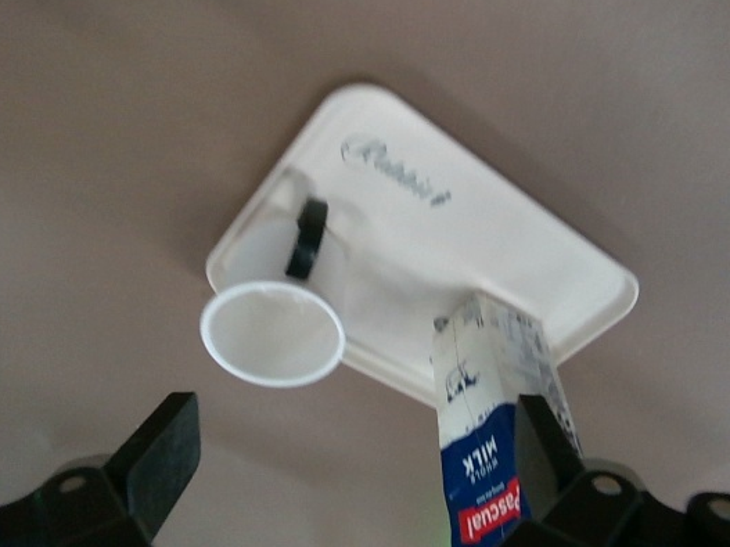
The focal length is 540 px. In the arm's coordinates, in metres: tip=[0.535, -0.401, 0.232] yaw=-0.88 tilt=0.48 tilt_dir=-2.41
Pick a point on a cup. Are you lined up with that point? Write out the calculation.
Cup: pixel (305, 269)
Spot straight below the gripper: (366, 126)
Gap right in the picture ~ -0.040 m
Gap up in the picture ~ -0.068 m
Picture right, in the arm's axes = (cos(yaw), sin(yaw)) = (cos(-0.88), sin(-0.88)) = (0.637, -0.771)
Picture up, in the arm's axes = (-sin(yaw), cos(yaw)) = (0.771, 0.637)
Move = gap right * picture right + gap up * picture up = -0.040 * (0.637, -0.771) + (-0.068) * (0.771, 0.637) = (-0.078, -0.012) m
Target = tip + move = (0.535, -0.401) + (-0.078, -0.012) = (0.457, -0.413) m
Distance to move = sqrt((-0.078)**2 + (-0.012)**2) = 0.079 m
Lined up (within 0.02 m)? 0.079 >= 0.02, so no
